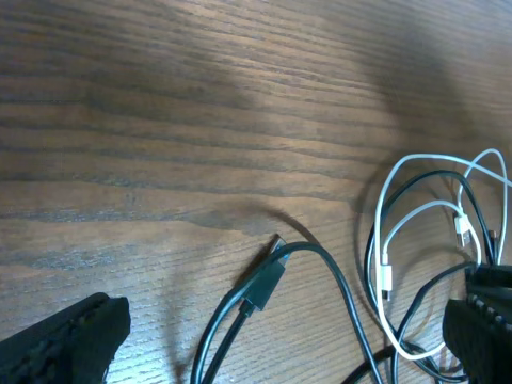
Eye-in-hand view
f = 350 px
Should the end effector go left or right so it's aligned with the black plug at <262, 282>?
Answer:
left
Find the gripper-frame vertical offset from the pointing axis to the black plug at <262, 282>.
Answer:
down: 55 mm
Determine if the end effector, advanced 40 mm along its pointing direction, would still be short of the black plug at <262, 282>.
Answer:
yes
